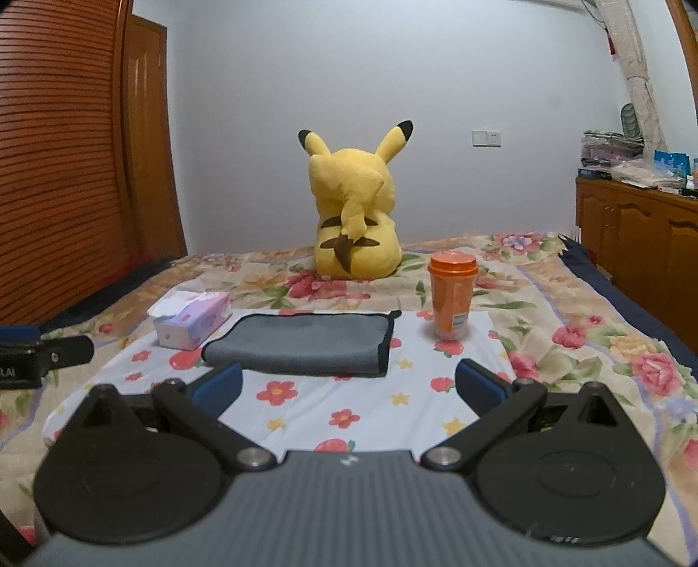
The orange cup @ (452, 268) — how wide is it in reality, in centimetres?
6.6 centimetres
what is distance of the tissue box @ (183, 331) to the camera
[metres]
0.515 metres
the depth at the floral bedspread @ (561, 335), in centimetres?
50.1 centimetres
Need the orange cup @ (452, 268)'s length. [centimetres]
14.5 centimetres
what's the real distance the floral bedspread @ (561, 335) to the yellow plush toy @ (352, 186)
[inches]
22.5 inches
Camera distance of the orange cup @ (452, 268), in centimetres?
46.6 centimetres
